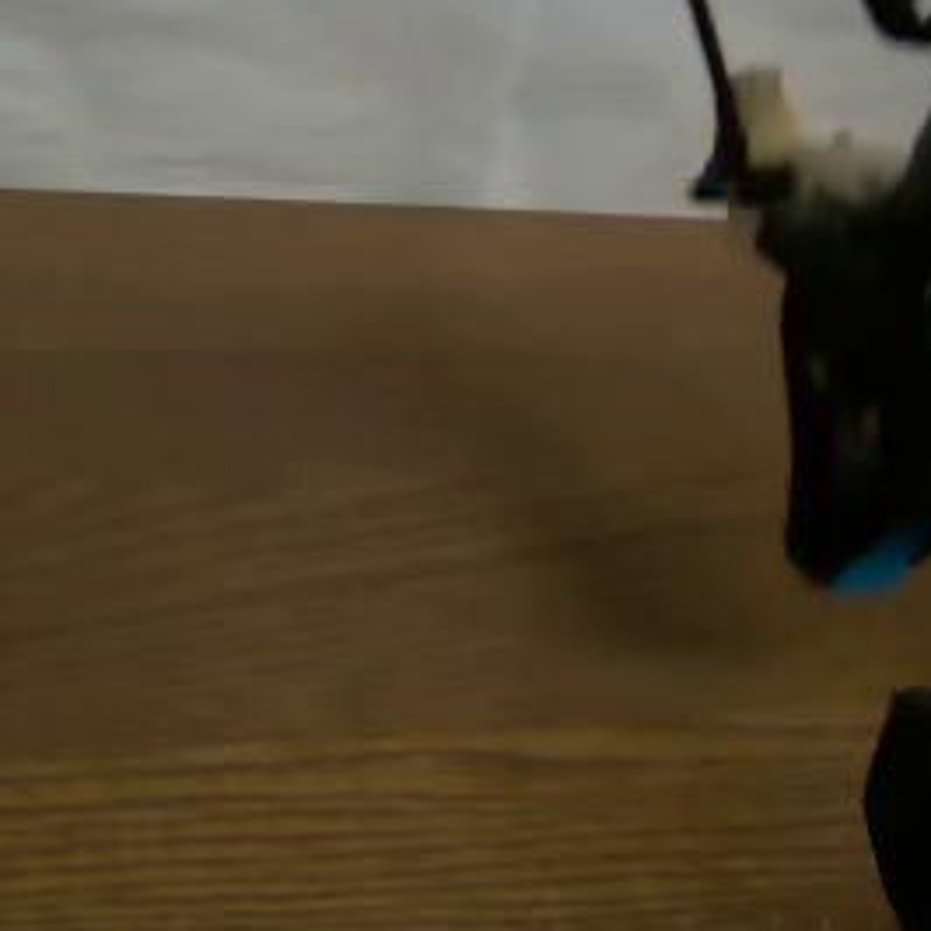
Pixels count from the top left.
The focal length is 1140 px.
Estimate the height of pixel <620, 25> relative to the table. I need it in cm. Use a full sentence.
Relative to the table, the height of pixel <620, 25> is 11.6 centimetres.
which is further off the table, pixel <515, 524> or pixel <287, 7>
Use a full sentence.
Of pixel <515, 524> and pixel <287, 7>, pixel <287, 7> is higher.
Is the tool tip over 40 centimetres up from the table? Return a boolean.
False
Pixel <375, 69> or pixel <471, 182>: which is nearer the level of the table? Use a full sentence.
The one that's lower is pixel <471, 182>.
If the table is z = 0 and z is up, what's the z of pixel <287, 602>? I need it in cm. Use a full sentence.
Relative to the table, the height of pixel <287, 602> is 0.0 centimetres.
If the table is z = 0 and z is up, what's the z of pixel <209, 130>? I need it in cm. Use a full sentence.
Relative to the table, the height of pixel <209, 130> is 3.9 centimetres.
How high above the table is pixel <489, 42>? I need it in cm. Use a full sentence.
Relative to the table, the height of pixel <489, 42> is 10.0 centimetres.
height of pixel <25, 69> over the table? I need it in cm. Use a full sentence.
Measured up from the table, pixel <25, 69> is at 6.7 centimetres.
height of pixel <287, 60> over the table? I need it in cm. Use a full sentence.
Measured up from the table, pixel <287, 60> is at 8.2 centimetres.
